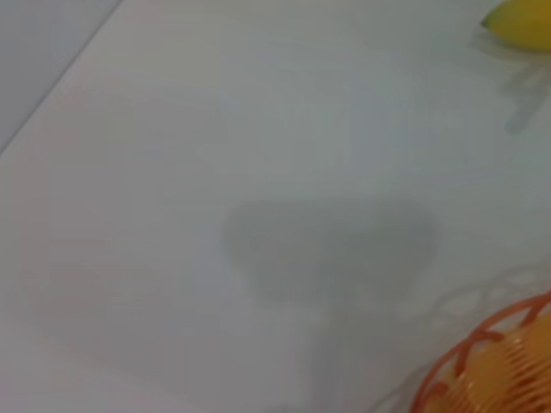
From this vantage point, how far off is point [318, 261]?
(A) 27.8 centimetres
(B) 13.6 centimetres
(A)

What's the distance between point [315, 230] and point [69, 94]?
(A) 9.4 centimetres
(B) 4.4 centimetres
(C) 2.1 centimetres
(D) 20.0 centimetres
(D)

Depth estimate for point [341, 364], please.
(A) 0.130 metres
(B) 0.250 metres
(B)

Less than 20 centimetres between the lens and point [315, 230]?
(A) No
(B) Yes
(A)

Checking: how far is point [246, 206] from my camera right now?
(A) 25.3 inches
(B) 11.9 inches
(B)

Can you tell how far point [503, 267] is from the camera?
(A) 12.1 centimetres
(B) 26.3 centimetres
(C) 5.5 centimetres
(B)

